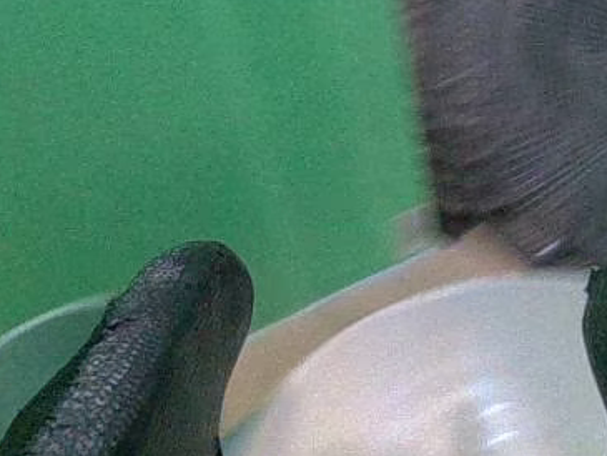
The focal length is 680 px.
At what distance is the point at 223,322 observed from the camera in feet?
0.294

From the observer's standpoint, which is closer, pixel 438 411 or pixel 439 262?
pixel 438 411

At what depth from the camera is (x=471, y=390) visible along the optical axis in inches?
8.94

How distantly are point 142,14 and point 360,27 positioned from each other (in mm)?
103

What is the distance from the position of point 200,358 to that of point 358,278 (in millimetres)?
319

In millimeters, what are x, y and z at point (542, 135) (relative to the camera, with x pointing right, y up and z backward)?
(198, 76, -547)

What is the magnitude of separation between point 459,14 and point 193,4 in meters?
0.290

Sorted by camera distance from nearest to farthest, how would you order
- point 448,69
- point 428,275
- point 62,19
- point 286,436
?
point 286,436
point 62,19
point 428,275
point 448,69

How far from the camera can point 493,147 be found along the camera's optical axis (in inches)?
22.26

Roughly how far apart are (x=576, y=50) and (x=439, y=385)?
15.10 inches

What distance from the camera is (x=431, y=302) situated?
0.754 ft

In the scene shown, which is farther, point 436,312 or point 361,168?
point 361,168

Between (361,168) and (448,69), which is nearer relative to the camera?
(361,168)

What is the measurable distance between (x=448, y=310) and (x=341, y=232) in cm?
15.2

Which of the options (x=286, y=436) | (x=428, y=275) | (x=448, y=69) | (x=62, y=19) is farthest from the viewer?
(x=448, y=69)

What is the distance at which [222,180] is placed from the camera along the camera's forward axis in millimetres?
337

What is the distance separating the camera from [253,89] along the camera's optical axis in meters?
0.324

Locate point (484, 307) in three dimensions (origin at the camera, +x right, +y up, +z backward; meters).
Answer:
(0.062, -0.027, -0.227)

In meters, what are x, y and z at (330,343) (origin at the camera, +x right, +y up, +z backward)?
(0.009, -0.038, -0.226)

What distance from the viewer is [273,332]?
37.9 cm

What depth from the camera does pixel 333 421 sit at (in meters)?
0.218

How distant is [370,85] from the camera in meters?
0.346

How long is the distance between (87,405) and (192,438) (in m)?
0.016
